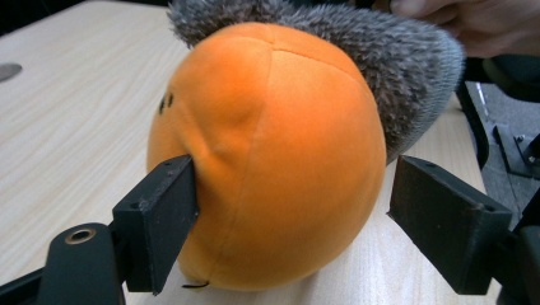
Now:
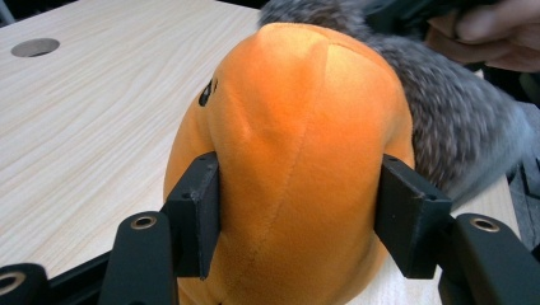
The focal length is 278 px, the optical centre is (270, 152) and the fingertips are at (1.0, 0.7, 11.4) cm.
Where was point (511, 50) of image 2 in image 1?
[461, 34]
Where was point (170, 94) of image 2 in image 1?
[140, 110]
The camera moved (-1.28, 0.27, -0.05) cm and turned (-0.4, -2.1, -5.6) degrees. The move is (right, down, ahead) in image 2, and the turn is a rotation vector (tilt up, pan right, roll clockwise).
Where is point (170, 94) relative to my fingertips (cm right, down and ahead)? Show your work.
In image 1: (140, 110)
Lens distortion: small
Without the rotation = (140, 110) rotated by (0.4, 2.1, 5.6) degrees = (157, 97)
Shift in x = 157 − 170 = -13 px
Pixels from centre = 157 − 270 = -113 px
Depth = (focal length × move right − pixels from centre × move ahead) ÷ shift = (278 × (-1.28) − (-113) × (-0.05)) ÷ (-13) = (-355.84 − 5.65) ÷ (-13) = -361.49 ÷ (-13) = 27.8 cm
Right of the camera = (x − centre x) × depth ÷ focal length = (170 − 270) × 27.8 ÷ 278 = -10.0 cm
Down from the camera = (y − centre y) × depth ÷ focal length = (94 − 152) × 27.8 ÷ 278 = -5.8 cm
From the fingertips = (right, down, depth) − fingertips = (-10.0, -5.8, 27.8) − (1.0, 0.7, 11.4) = (-11.0, -6.5, 16.4) cm
Between the fingers? no
